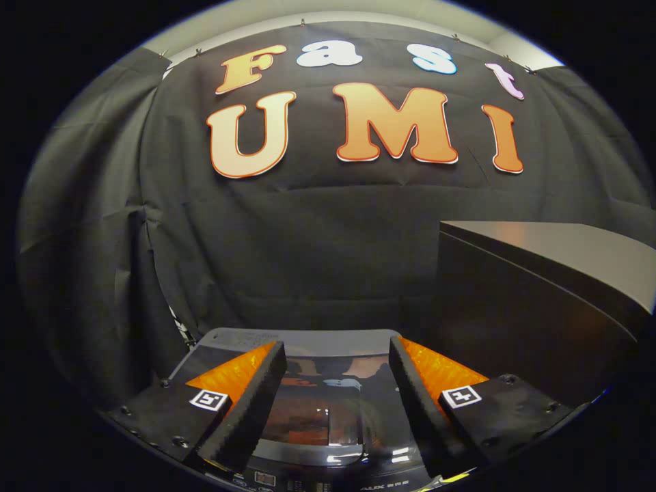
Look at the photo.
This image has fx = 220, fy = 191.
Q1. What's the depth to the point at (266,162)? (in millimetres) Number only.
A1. 637

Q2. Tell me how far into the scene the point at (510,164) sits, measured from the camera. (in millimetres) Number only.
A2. 575

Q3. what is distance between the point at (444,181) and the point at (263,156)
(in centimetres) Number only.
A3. 57.4

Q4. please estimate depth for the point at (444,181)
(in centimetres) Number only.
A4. 60.8

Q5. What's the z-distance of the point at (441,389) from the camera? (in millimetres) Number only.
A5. 70

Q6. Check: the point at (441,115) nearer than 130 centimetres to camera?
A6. yes

